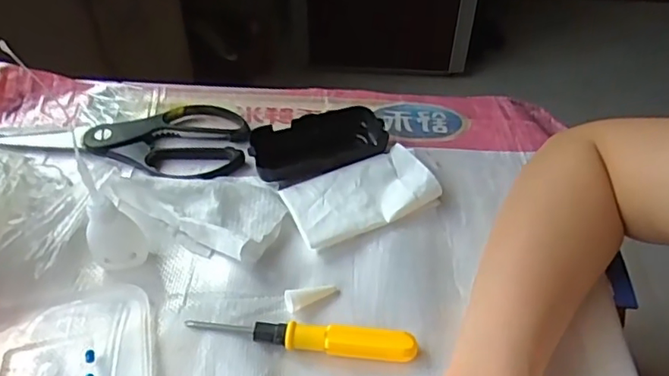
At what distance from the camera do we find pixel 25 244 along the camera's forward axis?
0.383 metres

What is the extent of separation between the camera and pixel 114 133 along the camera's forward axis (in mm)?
498

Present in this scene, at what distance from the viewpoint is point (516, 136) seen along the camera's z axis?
52.0 centimetres

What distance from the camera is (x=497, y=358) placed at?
0.315 meters

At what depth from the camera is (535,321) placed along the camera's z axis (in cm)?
32.8

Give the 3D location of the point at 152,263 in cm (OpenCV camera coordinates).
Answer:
(-12.9, 5.4, 41.0)

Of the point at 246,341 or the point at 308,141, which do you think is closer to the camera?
the point at 246,341

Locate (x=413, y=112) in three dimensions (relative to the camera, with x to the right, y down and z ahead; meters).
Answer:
(0.075, -0.072, 0.539)

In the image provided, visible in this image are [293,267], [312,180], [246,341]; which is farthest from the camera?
[312,180]

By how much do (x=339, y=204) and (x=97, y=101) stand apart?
10.35 inches

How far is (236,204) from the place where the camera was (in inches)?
16.89

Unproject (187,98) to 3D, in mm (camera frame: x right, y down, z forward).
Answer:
(-138, -84, 547)

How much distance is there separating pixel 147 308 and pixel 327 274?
0.400ft

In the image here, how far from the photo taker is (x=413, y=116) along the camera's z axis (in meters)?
0.536

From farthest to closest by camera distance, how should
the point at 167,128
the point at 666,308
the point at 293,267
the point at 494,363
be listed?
1. the point at 666,308
2. the point at 167,128
3. the point at 293,267
4. the point at 494,363

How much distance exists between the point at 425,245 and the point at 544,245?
9.3 centimetres

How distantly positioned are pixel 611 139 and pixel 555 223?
0.080 m

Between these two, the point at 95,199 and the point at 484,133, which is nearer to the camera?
the point at 95,199

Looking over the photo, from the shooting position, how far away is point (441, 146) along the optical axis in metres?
0.509

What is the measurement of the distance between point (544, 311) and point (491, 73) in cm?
200.1

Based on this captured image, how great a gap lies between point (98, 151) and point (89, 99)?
7.8 centimetres

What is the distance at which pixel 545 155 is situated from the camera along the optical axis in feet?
1.334
